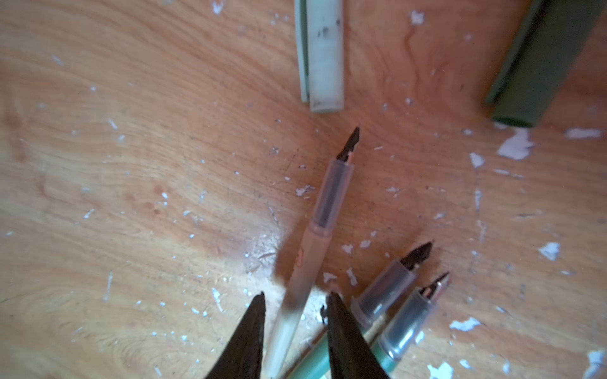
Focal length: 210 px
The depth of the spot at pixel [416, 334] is 94 mm.
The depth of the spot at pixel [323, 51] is 76 mm.
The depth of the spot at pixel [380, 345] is 98 mm.
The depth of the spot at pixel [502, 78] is 73 mm.
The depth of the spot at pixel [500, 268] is 91 mm.
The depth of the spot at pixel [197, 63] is 96 mm.
